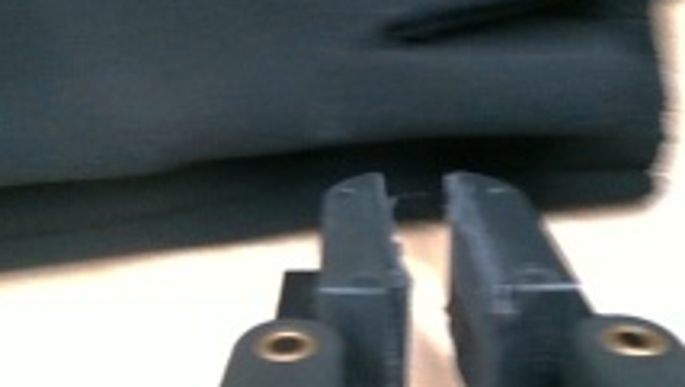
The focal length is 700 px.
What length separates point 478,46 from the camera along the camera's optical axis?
113 mm

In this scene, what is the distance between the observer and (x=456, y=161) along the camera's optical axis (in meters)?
0.123

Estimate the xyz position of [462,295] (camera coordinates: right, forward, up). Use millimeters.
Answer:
(15, 89, -13)

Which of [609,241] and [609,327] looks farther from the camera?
[609,241]

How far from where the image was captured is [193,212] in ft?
0.410

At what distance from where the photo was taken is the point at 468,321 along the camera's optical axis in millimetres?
87

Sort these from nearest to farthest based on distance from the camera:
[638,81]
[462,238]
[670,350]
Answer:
[670,350], [462,238], [638,81]

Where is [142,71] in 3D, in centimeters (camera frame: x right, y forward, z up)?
(-3.6, 12.7, 2.2)

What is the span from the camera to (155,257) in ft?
0.417

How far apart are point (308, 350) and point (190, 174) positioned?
6.2 centimetres

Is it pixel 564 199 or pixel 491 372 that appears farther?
pixel 564 199

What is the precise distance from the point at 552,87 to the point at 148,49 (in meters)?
0.073

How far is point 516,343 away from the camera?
0.240 ft

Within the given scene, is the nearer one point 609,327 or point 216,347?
point 609,327

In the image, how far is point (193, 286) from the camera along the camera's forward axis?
12.4 cm

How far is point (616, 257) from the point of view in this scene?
125 mm

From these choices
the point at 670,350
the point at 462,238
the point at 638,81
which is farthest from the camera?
the point at 638,81

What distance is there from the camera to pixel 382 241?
8.4 cm

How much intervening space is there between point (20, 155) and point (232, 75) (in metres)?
0.037

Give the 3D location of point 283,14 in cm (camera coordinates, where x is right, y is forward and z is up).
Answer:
(-1.0, 11.7, 3.0)

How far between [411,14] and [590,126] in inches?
1.38

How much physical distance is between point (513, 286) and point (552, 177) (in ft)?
0.199

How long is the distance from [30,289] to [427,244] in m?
0.074
